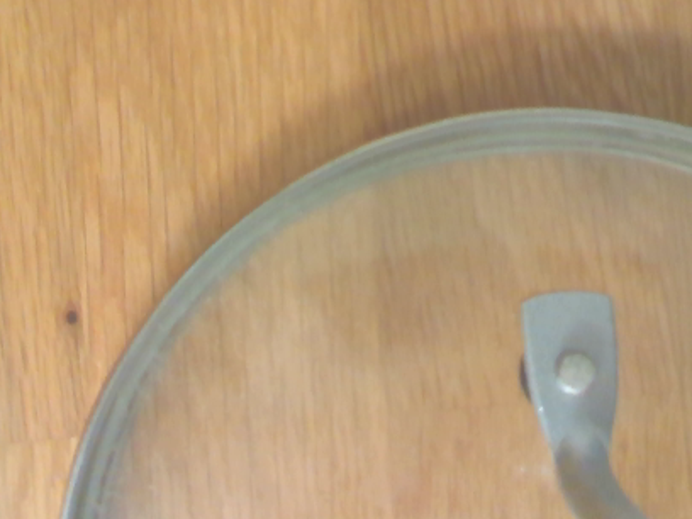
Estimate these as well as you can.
The range from the camera to point (241, 341) is 179 mm.
Seen from the camera, point (27, 89) lies at a depth of 174 mm.
